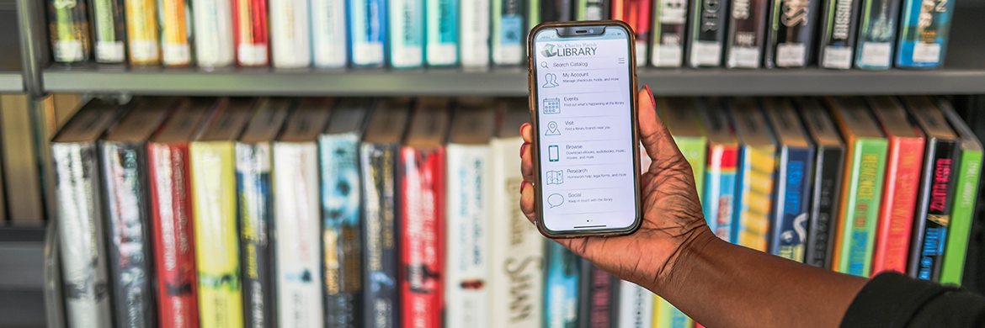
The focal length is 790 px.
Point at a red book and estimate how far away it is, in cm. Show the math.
Pixel: (897, 185)
Edges: (893, 270), (899, 104)
Size in pixels = sqrt((899 - 893)**2 + (270 - 104)**2) = 166 px
Actual size ~ 23.1 cm
Depth = focal length * actual size / size in pixels = 790 * 23.1 / 166 = 109.9 cm
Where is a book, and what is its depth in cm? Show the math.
Pixel: (932, 189)
Edges: (930, 280), (934, 104)
Size in pixels = sqrt((934 - 930)**2 + (280 - 104)**2) = 176 px
Actual size ~ 24.4 cm
Depth = focal length * actual size / size in pixels = 790 * 24.4 / 176 = 109.5 cm
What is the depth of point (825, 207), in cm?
111.5
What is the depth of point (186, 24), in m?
1.071
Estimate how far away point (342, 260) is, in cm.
115.0
